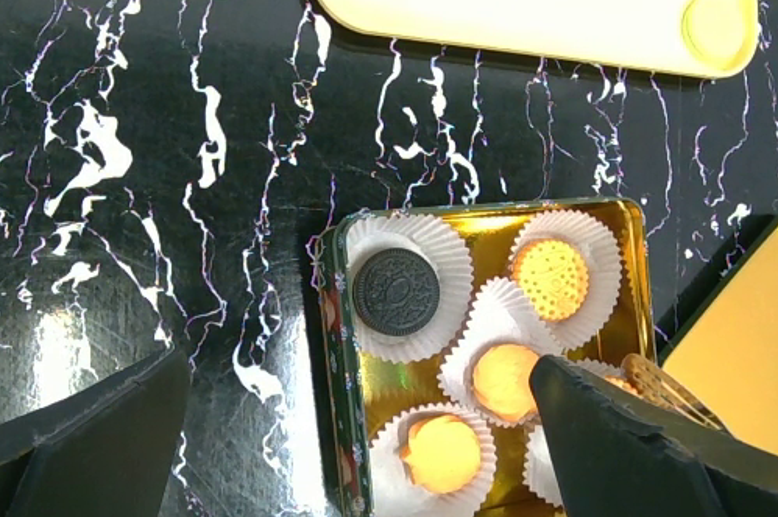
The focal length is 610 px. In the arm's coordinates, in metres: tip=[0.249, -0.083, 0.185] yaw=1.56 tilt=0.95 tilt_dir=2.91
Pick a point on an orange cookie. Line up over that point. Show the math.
Orange cookie: pixel (549, 273)
Going straight down, the gripper lands at: (264, 342)
Error right in the picture ≈ 0.159 m
Error up in the picture ≈ 0.041 m
Picture right, in the arm's axes = (cos(yaw), sin(yaw)) = (cos(1.56), sin(1.56)) = (0.011, 1.000)
Picture up, in the arm's axes = (-sin(yaw), cos(yaw)) = (-1.000, 0.011)
Move = error right * picture right + error up * picture up = 0.159 * (0.011, 1.000) + 0.041 * (-1.000, 0.011) = (-0.039, 0.159) m
Goal = tip + move = (0.249, -0.083) + (-0.039, 0.159) = (0.210, 0.076) m
Distance to move = sqrt((-0.039)^2 + 0.159^2) = 0.164 m
Lined up already (within 0.02 m)? 0.164 >= 0.02, so no
